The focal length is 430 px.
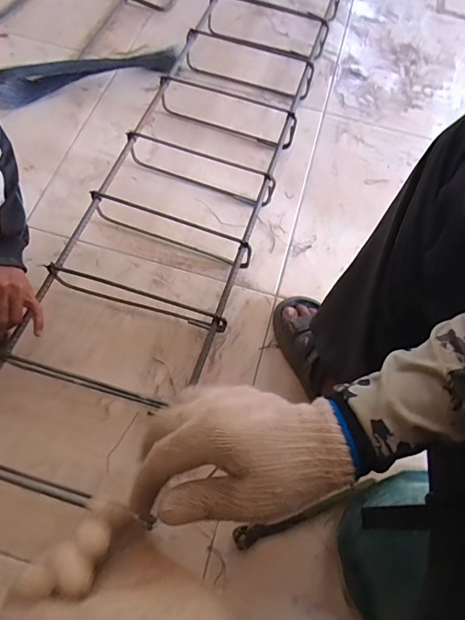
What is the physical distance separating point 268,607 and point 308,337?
0.376 meters

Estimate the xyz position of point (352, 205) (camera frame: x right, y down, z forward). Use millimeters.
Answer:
(252, -219, 901)

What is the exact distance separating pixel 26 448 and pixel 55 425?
0.172ft

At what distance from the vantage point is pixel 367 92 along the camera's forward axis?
103.7 centimetres

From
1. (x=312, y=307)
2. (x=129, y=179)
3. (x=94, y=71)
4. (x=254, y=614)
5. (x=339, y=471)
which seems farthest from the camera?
(x=94, y=71)

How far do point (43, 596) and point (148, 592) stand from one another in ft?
0.223

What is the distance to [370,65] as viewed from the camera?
42.15 inches

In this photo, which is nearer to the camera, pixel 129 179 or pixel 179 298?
pixel 179 298

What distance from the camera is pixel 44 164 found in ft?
2.906

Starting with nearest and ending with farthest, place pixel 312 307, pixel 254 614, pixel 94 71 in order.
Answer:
pixel 254 614 < pixel 312 307 < pixel 94 71

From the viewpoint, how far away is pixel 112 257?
803 millimetres

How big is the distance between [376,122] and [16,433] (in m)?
0.978

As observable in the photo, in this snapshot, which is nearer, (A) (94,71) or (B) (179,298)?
(B) (179,298)

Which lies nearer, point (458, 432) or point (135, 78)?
point (458, 432)

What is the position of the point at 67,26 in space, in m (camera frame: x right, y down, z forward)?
(-0.421, -0.723, 1.068)

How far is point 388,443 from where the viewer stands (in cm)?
29.4

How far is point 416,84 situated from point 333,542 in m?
1.046

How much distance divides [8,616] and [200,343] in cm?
49.7

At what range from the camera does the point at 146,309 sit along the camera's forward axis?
0.763 meters

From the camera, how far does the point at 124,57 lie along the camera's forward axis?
102.5 centimetres

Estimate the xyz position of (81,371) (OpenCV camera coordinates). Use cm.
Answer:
(-24.9, 10.1, 71.4)

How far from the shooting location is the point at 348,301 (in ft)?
1.910

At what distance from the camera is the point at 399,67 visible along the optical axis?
1086 mm
